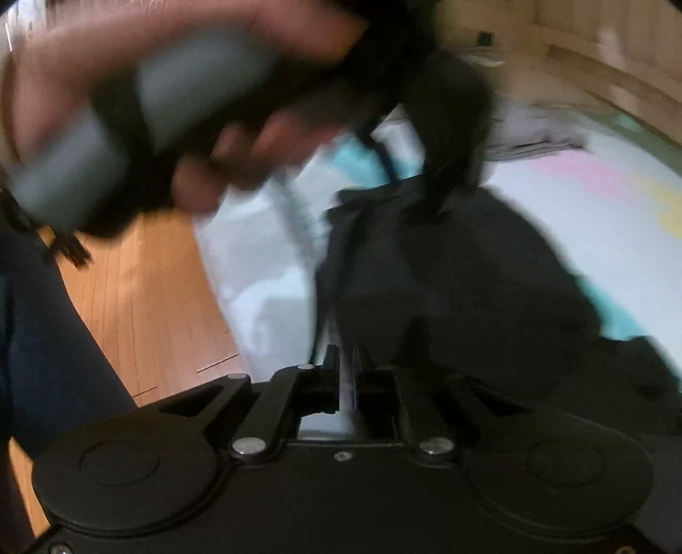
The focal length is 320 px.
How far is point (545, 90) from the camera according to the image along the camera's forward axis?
2.132ft

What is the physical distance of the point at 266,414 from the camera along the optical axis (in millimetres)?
69

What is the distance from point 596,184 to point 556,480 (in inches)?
20.37

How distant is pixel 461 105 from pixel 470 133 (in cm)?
1.4

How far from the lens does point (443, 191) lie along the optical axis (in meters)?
0.148

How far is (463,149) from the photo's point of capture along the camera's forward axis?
0.393 ft

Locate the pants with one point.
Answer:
(447, 289)

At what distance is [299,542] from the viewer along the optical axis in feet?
0.116

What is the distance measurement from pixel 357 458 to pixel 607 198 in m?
0.504

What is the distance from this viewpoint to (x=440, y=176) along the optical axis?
0.459ft

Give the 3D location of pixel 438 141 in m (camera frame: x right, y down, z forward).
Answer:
(0.040, -0.062, 0.122)

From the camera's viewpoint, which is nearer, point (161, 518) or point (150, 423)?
point (161, 518)

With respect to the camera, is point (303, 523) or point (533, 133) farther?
point (533, 133)

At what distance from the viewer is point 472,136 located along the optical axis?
0.113 m

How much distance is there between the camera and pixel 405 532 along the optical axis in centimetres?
3.7

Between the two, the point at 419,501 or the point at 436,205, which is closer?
the point at 419,501

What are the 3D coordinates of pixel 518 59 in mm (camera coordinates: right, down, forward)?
(630, -834, 810)

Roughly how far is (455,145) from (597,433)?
117mm
